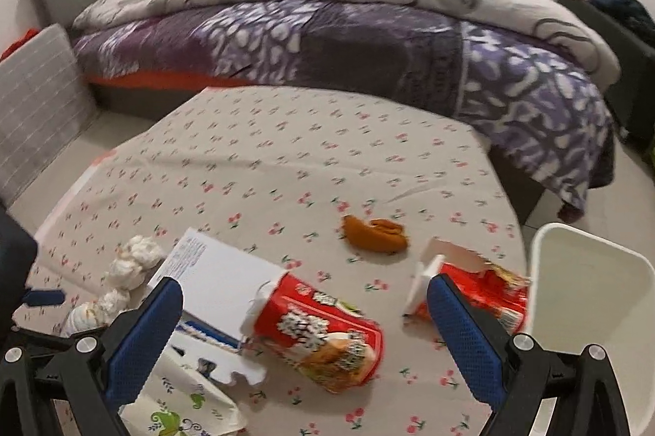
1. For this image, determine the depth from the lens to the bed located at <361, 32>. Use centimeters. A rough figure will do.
42cm
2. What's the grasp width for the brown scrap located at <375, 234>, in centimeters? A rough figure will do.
3cm
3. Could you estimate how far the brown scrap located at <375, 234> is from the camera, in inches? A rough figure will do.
10in
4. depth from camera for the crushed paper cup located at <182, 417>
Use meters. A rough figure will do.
0.15m
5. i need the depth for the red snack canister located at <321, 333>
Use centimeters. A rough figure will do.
17cm
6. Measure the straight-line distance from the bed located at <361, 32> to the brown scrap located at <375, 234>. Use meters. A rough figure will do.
0.33m
